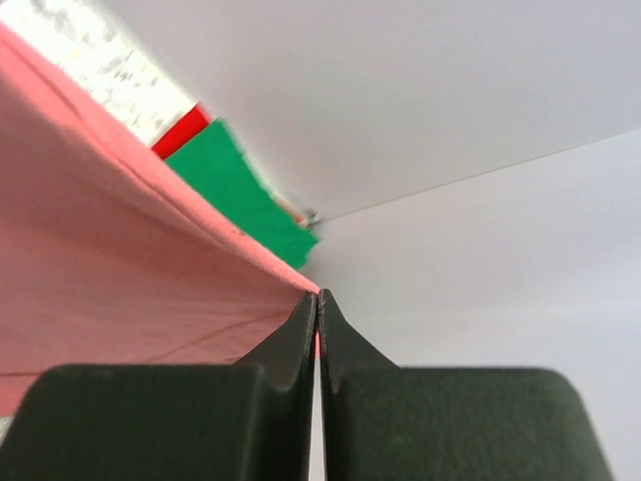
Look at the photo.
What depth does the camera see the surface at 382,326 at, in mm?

Approximately 524 mm

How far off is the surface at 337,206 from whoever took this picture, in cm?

Approximately 77.0 cm

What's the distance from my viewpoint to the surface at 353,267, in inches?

Approximately 25.5 in

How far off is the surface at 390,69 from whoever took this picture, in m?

Approximately 0.518 m

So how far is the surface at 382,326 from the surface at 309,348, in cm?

Approximately 45.0 cm

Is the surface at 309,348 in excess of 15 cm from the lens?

No

